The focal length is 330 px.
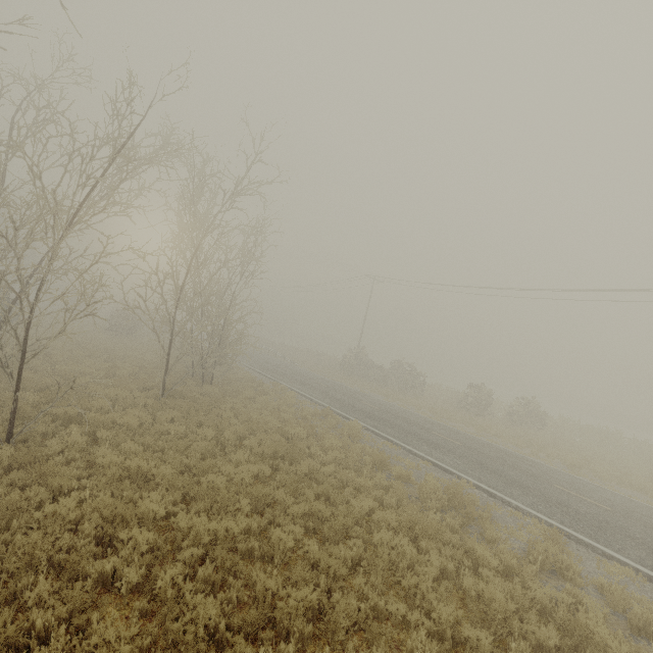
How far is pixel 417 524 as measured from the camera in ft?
25.6

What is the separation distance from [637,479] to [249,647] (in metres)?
21.4

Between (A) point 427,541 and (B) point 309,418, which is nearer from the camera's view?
(A) point 427,541

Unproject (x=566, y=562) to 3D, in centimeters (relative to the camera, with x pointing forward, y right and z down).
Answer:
(759, 559, 549)

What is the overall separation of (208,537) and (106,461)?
12.4 ft

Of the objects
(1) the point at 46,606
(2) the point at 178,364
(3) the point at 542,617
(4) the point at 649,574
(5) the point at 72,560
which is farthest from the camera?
(2) the point at 178,364

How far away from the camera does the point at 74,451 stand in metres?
8.34

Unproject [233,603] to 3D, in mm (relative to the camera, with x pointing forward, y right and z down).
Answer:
(5211, -1490, 4421)

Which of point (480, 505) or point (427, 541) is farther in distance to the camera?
point (480, 505)

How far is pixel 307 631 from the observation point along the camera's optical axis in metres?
4.73

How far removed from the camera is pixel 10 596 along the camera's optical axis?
180 inches

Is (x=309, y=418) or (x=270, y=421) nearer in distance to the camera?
(x=270, y=421)

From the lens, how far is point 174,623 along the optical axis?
4.28m

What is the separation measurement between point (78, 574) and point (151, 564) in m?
1.04

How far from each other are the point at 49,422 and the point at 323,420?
1065cm

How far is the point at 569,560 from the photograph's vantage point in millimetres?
7586

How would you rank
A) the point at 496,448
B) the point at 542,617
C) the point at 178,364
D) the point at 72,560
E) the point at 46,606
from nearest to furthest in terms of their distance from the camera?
the point at 46,606 < the point at 72,560 < the point at 542,617 < the point at 496,448 < the point at 178,364

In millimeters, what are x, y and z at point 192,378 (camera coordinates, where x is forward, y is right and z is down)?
(18938, -7782, 2989)

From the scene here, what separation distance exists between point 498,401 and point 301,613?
32524 millimetres

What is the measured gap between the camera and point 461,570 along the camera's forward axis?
6.73 meters

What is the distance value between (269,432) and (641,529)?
12.9m

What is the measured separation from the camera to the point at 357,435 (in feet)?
46.4

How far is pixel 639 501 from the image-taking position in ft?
44.6
